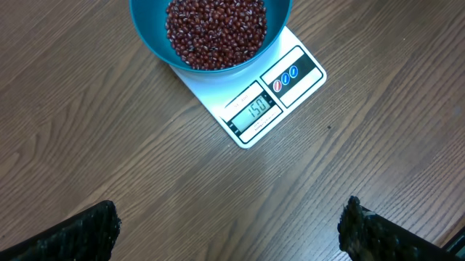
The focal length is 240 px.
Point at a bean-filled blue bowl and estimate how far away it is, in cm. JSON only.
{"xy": [149, 14], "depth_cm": 26.8}
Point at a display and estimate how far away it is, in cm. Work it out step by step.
Location: (257, 108)
Edges: (235, 126), (266, 101)
Apparent size = √((266 − 235)² + (126 − 101)²) = 40 px
Actual size ≈ 5.3 cm
Distance = focal length × actual size ÷ apparent size = 240 × 5.3 ÷ 40 = 31.8 cm
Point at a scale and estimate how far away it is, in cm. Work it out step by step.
Location: (251, 94)
Edges: (208, 110), (295, 36)
Apparent size = √((295 − 208)² + (110 − 36)²) = 114 px
Actual size ≈ 15.2 cm
Distance = focal length × actual size ÷ apparent size = 240 × 15.2 ÷ 114 = 32.0 cm
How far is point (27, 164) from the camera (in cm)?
34.1
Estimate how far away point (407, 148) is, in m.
0.32
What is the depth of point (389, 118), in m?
0.32
